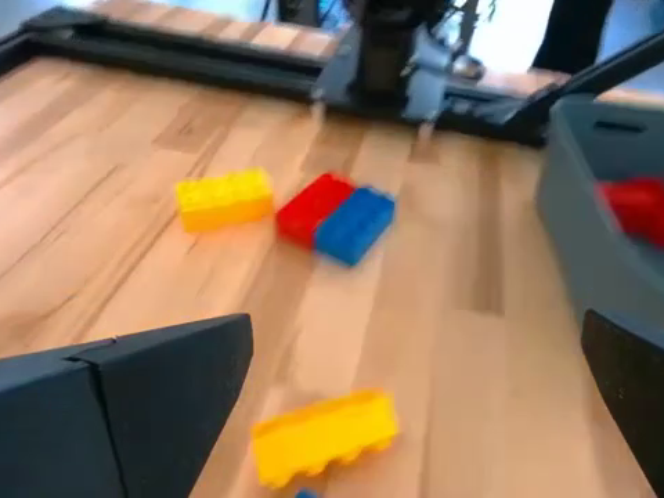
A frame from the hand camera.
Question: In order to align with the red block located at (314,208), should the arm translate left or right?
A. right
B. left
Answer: B

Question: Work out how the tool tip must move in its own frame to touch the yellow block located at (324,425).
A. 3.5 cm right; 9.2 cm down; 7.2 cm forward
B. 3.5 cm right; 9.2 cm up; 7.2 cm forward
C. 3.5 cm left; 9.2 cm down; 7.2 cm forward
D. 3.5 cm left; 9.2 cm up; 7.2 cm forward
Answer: C

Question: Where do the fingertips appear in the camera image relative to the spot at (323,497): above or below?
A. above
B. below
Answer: A

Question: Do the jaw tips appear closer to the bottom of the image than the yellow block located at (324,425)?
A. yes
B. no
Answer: B

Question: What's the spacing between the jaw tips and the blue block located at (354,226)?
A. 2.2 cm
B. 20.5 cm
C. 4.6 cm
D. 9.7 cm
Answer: B

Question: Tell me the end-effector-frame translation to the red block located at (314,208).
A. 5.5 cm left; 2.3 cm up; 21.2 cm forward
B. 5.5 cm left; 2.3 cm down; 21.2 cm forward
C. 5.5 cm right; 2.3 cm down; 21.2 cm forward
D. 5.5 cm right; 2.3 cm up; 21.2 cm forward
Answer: B

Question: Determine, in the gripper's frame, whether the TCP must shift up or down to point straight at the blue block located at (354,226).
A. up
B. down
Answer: B

